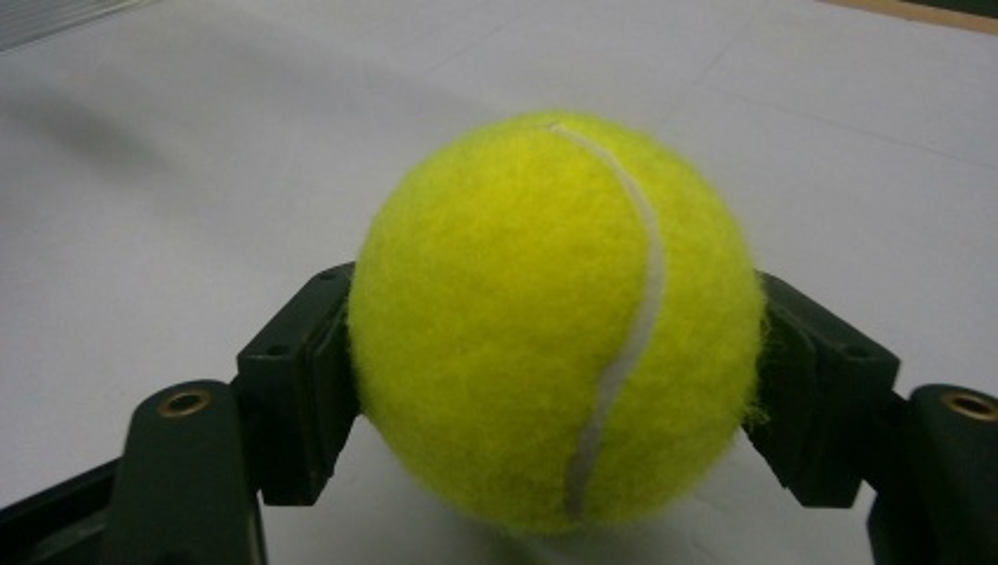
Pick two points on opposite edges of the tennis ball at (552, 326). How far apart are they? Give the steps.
Actual size ≈ 5.1 cm
Endpoints: (410, 469), (700, 180)
Apparent size = √((700 − 410)² + (469 − 180)²) = 409 px
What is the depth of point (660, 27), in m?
0.30
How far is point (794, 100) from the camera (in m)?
0.25
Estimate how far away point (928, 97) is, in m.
0.25
